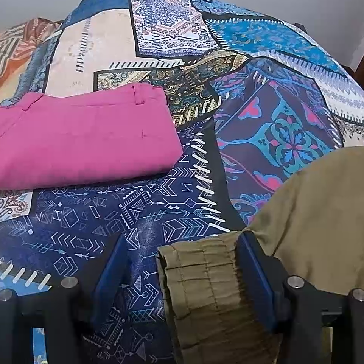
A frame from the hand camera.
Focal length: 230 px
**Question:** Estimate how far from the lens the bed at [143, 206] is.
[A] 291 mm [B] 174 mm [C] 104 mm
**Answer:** [B]

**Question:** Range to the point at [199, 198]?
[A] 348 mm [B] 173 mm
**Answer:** [B]

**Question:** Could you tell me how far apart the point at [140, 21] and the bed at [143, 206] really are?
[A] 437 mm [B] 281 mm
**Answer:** [A]

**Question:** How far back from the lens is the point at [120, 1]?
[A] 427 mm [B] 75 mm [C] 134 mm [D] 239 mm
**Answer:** [A]

